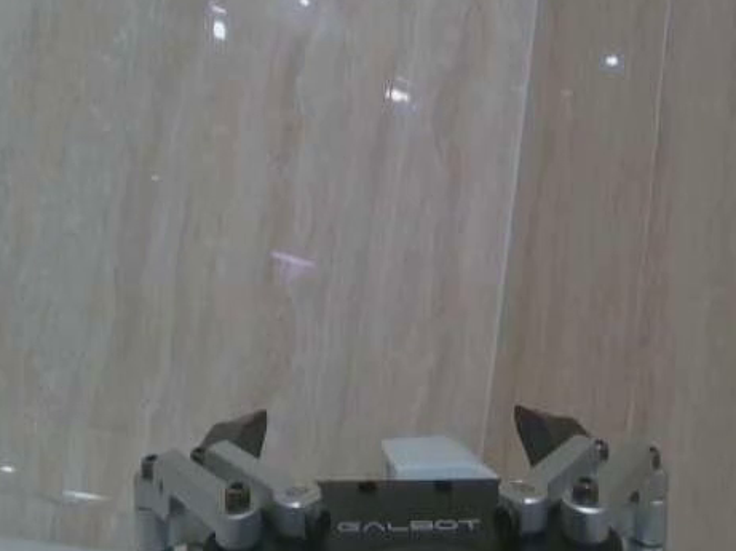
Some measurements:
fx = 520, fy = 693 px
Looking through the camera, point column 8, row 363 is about 52.0 cm away.
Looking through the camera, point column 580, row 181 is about 51.3 cm away.
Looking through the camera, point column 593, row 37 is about 53.0 cm away.
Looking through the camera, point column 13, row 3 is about 54.3 cm away.
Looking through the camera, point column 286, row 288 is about 58.2 cm away.
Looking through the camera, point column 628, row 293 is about 41.9 cm away.
